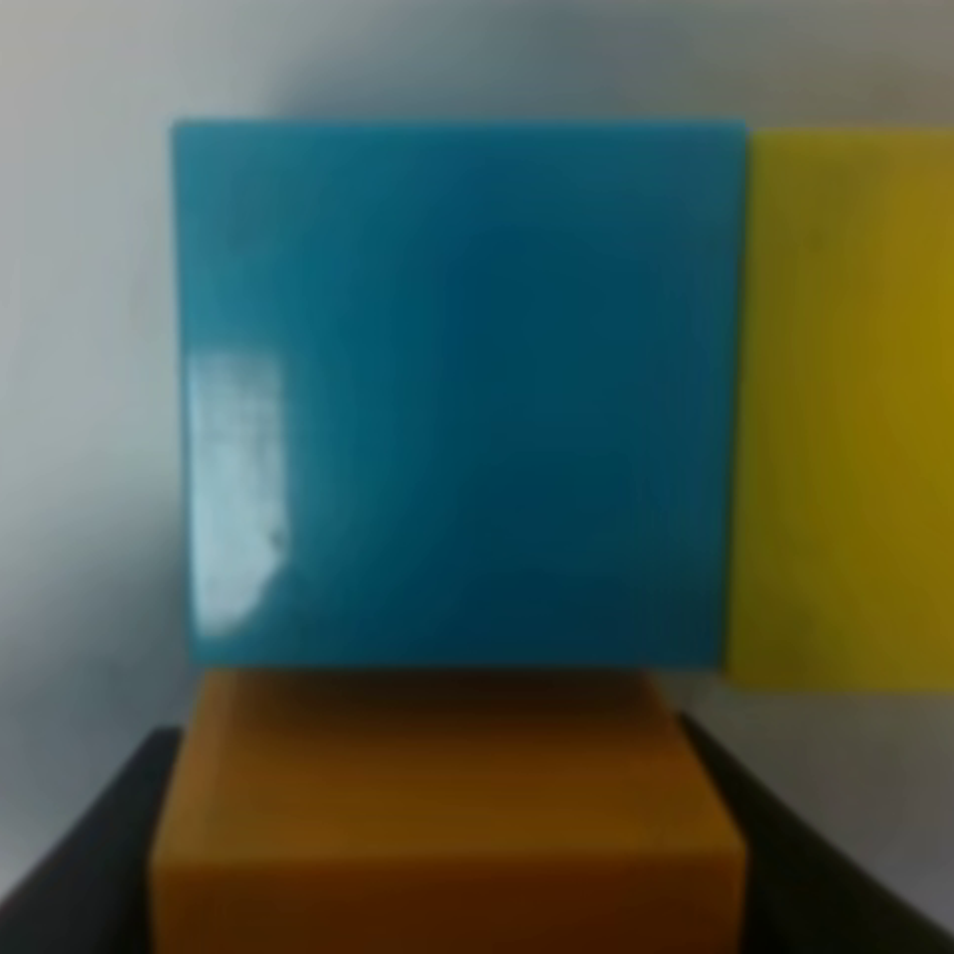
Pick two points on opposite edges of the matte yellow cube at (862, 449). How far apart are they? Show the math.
Actual size ≈ 4.2 cm
Edges: (862, 132), (862, 690)
Size in the image = 690 - 132 = 558 px
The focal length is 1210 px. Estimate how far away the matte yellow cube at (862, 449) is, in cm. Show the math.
Distance = focal length · actual size / size in the image = 1210 · 4.2 / 558 = 9.1 cm
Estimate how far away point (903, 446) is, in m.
0.092
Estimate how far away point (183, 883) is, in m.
0.091
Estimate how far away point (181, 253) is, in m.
0.090
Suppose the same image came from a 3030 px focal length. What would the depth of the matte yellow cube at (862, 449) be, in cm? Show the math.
Distance = focal length · actual size / size in the image = 3030 · 4.2 / 558 = 22.8 cm
